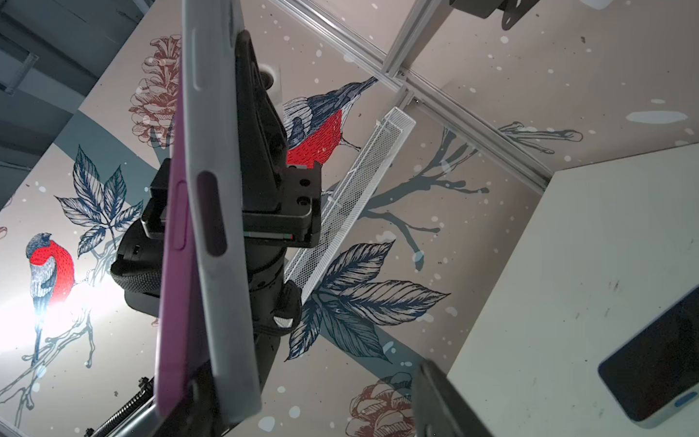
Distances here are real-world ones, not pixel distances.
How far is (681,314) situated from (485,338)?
0.982 feet

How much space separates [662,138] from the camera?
52.7 cm

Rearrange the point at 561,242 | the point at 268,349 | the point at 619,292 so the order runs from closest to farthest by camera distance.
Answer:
the point at 268,349 → the point at 619,292 → the point at 561,242

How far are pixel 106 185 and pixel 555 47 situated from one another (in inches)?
33.93

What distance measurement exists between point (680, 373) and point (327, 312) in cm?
52.3

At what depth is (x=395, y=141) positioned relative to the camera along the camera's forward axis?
2.132 ft

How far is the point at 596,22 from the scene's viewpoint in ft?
1.416

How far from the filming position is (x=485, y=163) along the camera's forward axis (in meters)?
0.780

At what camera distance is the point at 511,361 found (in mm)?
563

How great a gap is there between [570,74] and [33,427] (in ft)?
3.774

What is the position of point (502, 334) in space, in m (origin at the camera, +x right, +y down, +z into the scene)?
(0.260, 0.185, 0.611)

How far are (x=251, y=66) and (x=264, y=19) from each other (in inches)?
27.00

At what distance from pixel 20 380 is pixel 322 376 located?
2.018ft

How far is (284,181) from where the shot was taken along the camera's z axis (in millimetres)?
194

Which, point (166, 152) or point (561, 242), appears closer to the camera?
point (561, 242)

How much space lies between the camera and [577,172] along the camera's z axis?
666mm

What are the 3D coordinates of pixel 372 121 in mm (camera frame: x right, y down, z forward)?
(51, -211, 745)

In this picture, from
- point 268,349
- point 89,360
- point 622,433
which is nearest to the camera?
point 268,349

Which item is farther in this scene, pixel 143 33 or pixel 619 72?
pixel 143 33

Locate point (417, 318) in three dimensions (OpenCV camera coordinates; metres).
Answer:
(0.145, 0.201, 0.753)

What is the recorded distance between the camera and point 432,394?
0.083 meters

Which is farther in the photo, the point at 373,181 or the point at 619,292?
the point at 373,181

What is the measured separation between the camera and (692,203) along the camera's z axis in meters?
0.447
